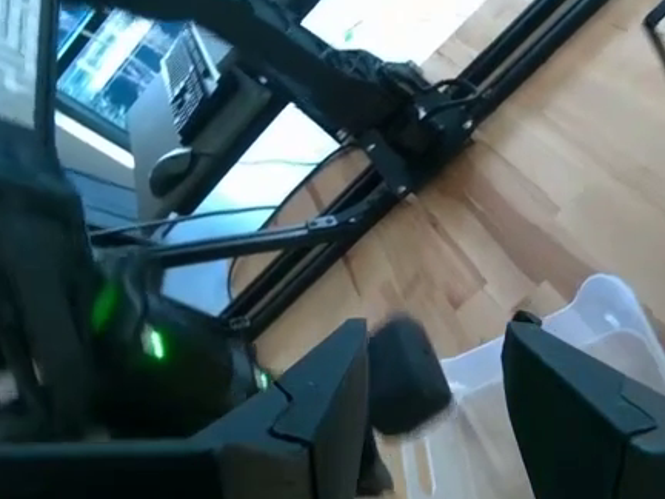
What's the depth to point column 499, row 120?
56.7 centimetres
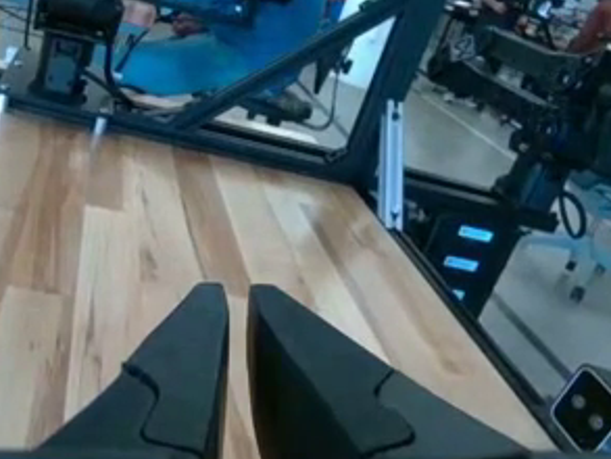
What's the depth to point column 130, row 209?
57.5 centimetres
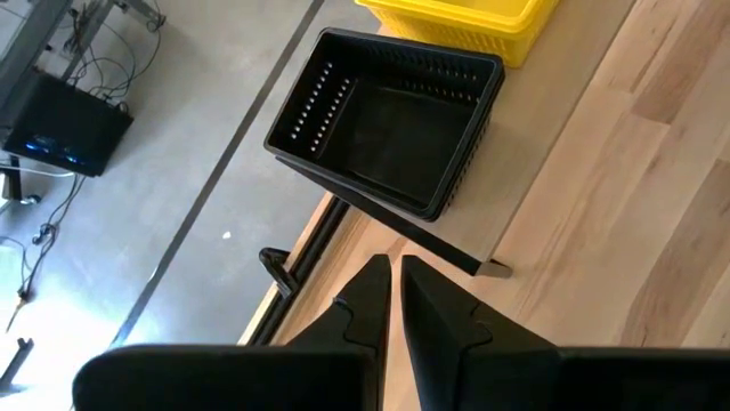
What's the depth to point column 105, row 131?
228.9 centimetres
